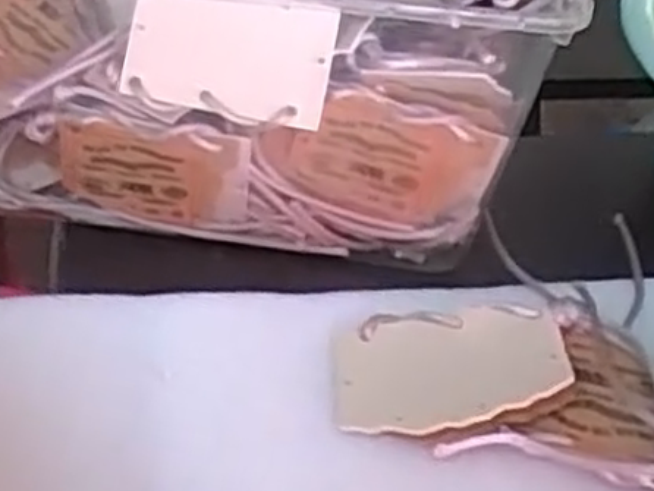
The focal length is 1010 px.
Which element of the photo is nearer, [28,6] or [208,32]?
[208,32]

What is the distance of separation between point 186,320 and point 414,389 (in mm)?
97

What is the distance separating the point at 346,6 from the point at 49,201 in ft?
0.556

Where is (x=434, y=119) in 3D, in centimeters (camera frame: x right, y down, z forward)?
(4.4, -5.3, 42.7)

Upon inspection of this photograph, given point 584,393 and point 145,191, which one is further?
point 145,191

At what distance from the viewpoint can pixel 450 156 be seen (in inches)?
17.32

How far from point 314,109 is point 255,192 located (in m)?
0.054

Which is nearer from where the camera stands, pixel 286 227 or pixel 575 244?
pixel 286 227

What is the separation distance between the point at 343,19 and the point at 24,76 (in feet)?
0.490

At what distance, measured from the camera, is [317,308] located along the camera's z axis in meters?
0.437

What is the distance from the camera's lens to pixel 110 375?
0.399 metres

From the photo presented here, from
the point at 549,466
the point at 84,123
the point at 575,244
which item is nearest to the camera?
the point at 549,466

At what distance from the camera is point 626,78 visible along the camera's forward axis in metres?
0.614

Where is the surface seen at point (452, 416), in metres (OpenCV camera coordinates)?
(0.044, 0.061, 0.384)

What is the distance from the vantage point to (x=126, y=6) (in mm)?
449

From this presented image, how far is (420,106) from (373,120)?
21 millimetres

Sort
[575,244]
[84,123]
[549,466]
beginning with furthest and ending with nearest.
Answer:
[575,244] → [84,123] → [549,466]

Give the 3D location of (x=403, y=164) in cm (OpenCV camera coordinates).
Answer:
(3.3, -3.5, 44.4)

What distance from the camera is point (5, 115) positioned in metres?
0.459

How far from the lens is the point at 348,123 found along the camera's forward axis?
1.418ft

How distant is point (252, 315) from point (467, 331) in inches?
3.41

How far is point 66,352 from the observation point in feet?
1.328

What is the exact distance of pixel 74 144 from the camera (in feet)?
1.435
